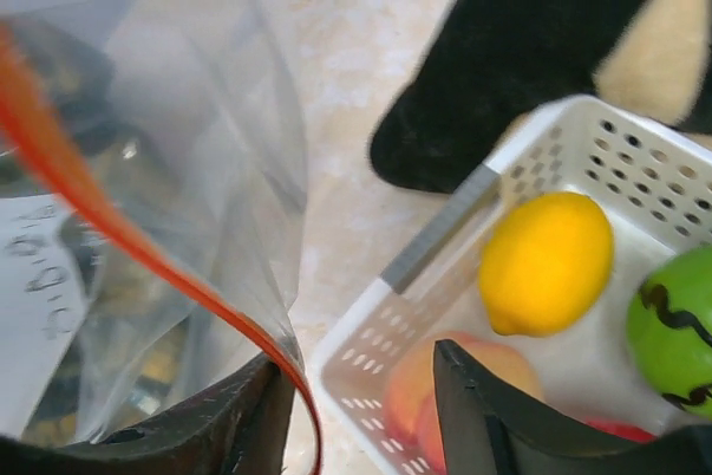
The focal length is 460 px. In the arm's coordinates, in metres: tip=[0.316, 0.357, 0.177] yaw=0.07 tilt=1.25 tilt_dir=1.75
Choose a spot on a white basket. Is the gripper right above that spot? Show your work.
White basket: pixel (673, 197)
Where the gripper would land: (418, 387)
Offset right in the picture ≈ 0.135 m
Offset up in the picture ≈ 0.096 m
Picture right, in the arm's axes = (cos(yaw), sin(yaw)) = (cos(0.07), sin(0.07)) = (0.998, 0.070)
Picture up, in the arm's axes = (-sin(yaw), cos(yaw)) = (-0.070, 0.998)
Move = offset right × picture right + offset up × picture up = 0.135 × (0.998, 0.070) + 0.096 × (-0.070, 0.998) = (0.128, 0.105) m
New position = tip + move = (0.316, 0.357) + (0.128, 0.105) = (0.444, 0.462) m
Length of the move = √(0.128² + 0.105²) = 0.166 m
Lined up (within 0.02 m)? 0.166 ≥ 0.02, so no
